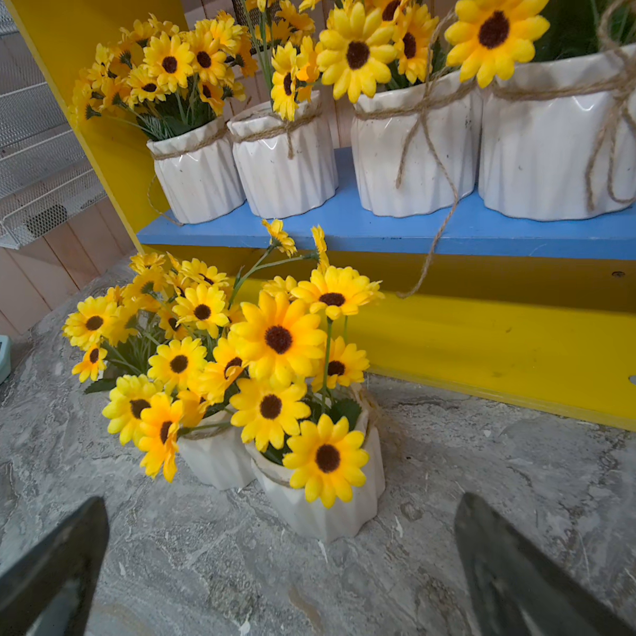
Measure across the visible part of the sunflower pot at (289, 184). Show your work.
Actual span ≈ 8.7 cm
Edge pixels: (237, 168), (333, 147)
Apparent span = √((333 - 237)² + (168 - 147)²) = 98 px
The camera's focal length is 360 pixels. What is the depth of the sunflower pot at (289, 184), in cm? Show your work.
Distance from the camera = focal length × actual span / apparent span = 360 × 8.7 / 98 = 32.0 cm
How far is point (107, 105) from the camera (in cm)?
33.9
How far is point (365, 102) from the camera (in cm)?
23.9
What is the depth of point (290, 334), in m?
0.153
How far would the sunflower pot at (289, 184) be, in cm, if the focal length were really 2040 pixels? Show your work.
Distance from the camera = focal length × actual span / apparent span = 2040 × 8.7 / 98 = 181.1 cm
